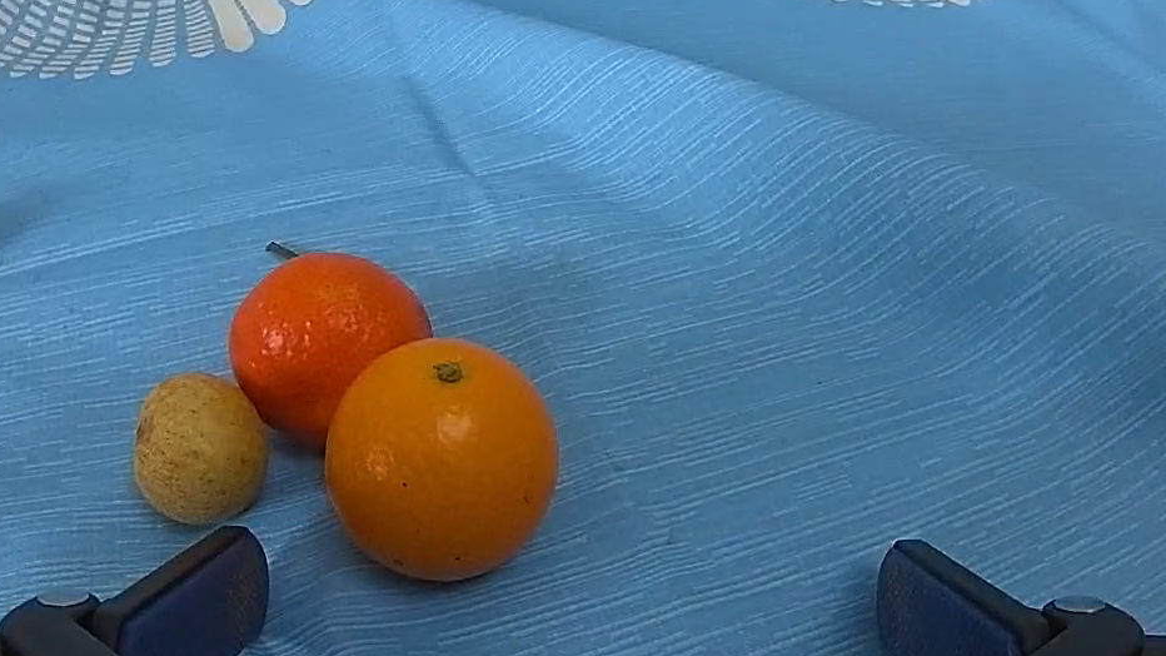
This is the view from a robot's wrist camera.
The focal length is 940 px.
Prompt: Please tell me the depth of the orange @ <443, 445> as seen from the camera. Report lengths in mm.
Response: Estimated at 132 millimeters.

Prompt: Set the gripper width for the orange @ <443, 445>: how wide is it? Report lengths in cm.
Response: About 3.5 centimeters across.

